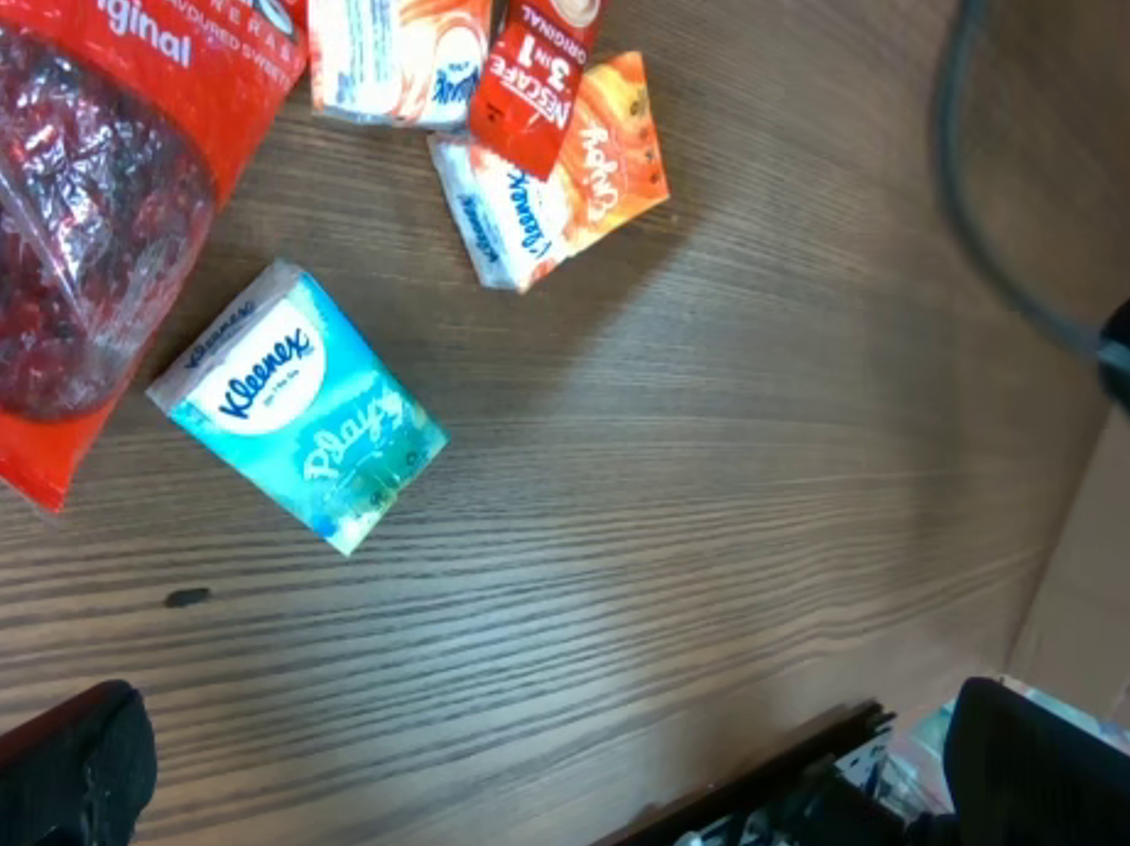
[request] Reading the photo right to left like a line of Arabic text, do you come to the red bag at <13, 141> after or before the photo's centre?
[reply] after
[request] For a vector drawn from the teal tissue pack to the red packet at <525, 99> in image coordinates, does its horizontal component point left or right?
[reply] right
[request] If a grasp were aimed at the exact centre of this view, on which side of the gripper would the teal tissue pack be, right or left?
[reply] left
